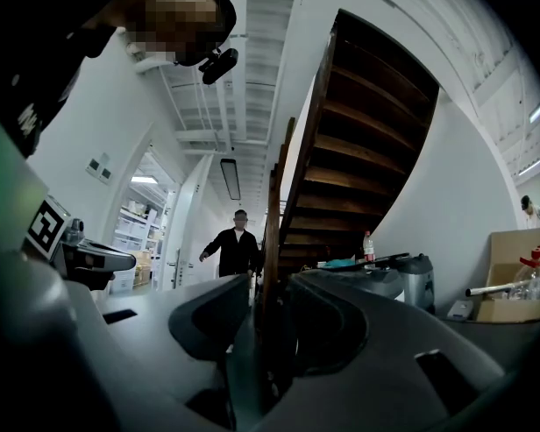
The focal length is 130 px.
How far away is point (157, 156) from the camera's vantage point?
1.033 m

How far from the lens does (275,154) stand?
5.104ft

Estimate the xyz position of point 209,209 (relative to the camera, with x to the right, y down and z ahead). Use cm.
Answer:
(-137.9, -13.3, 284.0)

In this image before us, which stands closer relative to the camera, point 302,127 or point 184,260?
point 184,260

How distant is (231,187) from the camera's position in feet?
7.010

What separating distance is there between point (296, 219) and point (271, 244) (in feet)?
1.398

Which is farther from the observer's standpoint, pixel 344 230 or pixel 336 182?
pixel 344 230

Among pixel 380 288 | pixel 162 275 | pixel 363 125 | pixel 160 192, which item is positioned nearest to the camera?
pixel 380 288

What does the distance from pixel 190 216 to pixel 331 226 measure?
142.2 cm

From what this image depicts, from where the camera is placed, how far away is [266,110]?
3.913 ft

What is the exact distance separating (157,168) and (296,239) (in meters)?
2.625

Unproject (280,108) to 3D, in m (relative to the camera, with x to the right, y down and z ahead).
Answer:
(0.100, -0.947, 0.966)

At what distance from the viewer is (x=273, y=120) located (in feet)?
3.584

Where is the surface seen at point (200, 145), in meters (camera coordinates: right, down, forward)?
(-0.973, -0.987, 1.582)

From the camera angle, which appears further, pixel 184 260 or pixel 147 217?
pixel 147 217

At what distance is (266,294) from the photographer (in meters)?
1.401

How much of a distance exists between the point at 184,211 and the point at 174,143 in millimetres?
882

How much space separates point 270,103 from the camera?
3.646 ft

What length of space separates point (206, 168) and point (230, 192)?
4.118 ft

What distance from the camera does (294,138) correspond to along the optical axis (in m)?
1.198

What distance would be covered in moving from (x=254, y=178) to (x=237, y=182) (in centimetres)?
57.2

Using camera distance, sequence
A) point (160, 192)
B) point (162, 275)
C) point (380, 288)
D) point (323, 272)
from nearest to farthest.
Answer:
point (380, 288)
point (323, 272)
point (162, 275)
point (160, 192)

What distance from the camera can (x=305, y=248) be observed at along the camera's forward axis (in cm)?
178.9
